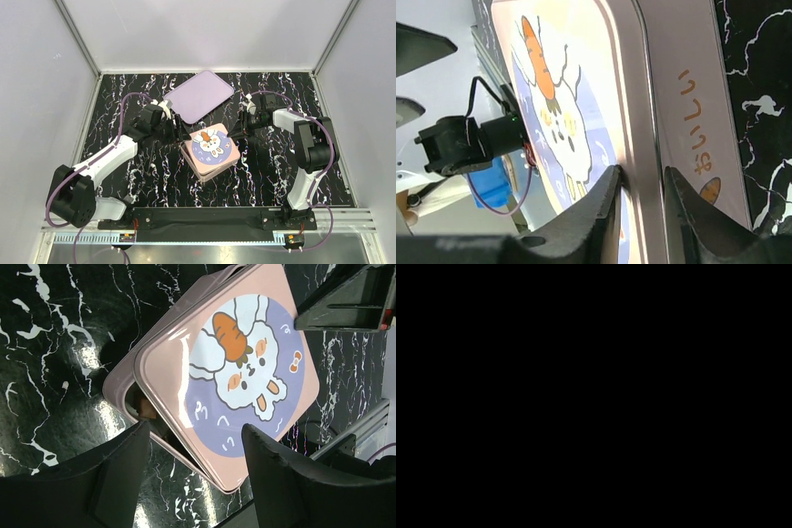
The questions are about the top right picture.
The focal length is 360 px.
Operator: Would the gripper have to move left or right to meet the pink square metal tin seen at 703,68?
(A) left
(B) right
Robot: B
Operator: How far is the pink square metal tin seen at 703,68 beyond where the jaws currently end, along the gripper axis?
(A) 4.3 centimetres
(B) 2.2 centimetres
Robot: A
